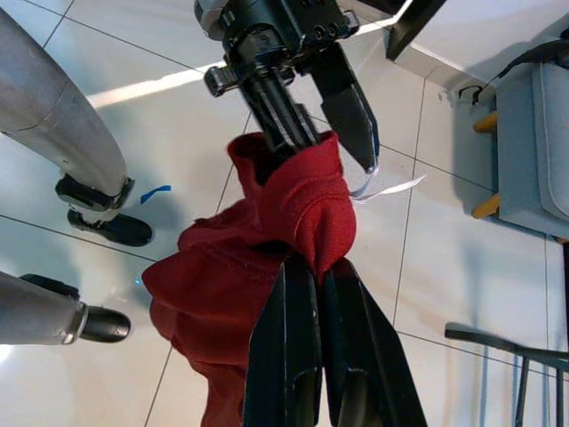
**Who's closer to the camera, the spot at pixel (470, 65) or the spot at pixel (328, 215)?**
the spot at pixel (328, 215)

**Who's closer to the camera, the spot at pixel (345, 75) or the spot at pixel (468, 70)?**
the spot at pixel (345, 75)

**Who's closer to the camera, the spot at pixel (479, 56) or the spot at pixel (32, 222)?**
the spot at pixel (32, 222)

